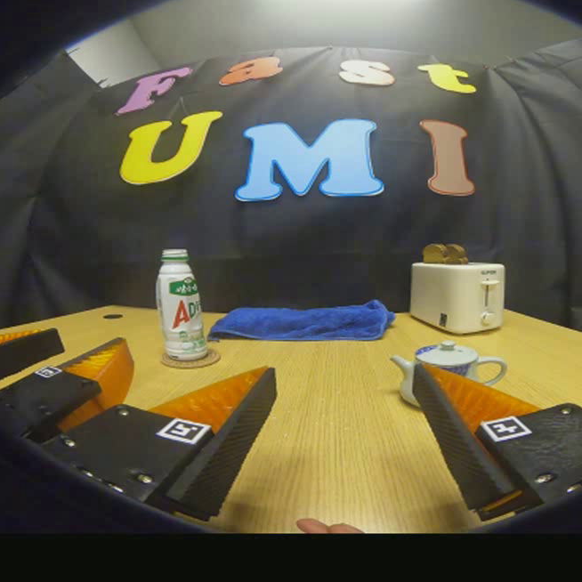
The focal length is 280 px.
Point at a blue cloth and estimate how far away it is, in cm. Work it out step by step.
Location: (343, 322)
Edges: (217, 321), (392, 319)
Span in the image = sqrt((392 - 217)^2 + (321 - 319)^2) = 175 px
Physical span ≈ 34.3 cm
Distance from the camera = focal length * physical span / span in the image = 280 * 34.3 / 175 = 54.9 cm
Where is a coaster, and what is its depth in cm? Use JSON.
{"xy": [208, 358], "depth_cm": 36.9}
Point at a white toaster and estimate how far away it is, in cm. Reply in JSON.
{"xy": [457, 289], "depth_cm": 46.8}
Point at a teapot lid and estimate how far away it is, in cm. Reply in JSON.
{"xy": [446, 353], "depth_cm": 24.2}
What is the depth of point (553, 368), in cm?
25.0
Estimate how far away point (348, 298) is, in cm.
70.5
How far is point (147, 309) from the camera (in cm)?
68.8
